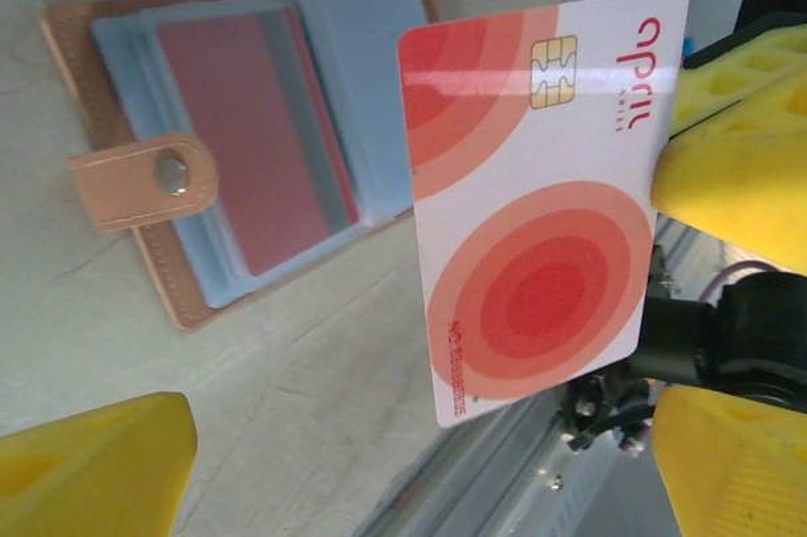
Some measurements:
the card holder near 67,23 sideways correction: 102 mm left
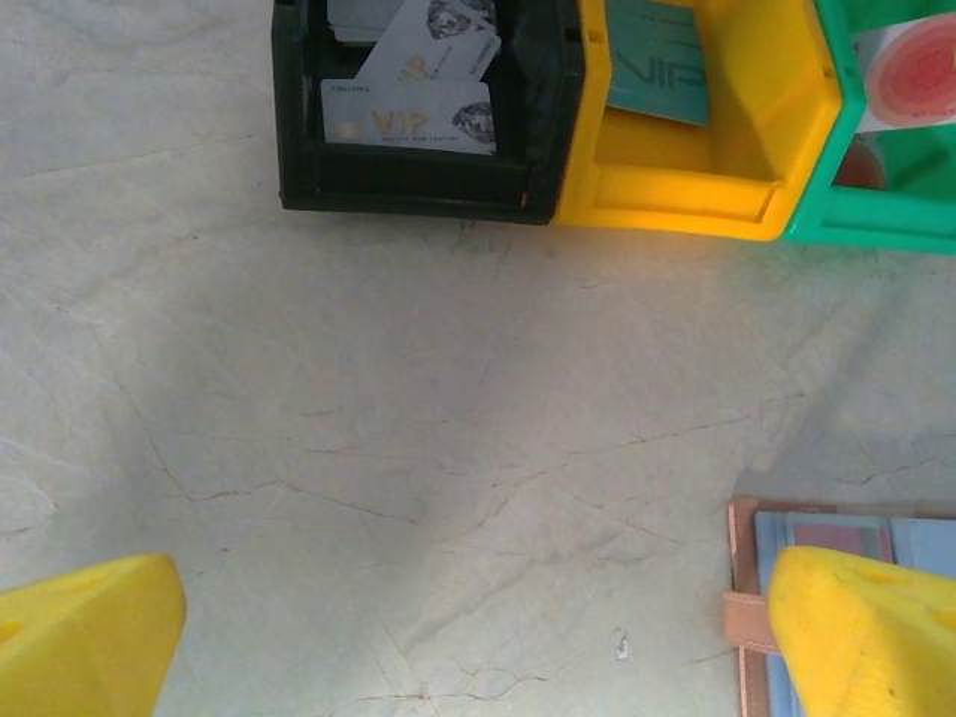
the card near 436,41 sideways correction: 17 mm left
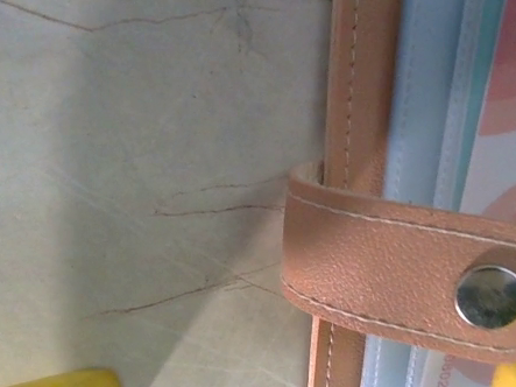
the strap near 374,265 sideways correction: 11 mm right
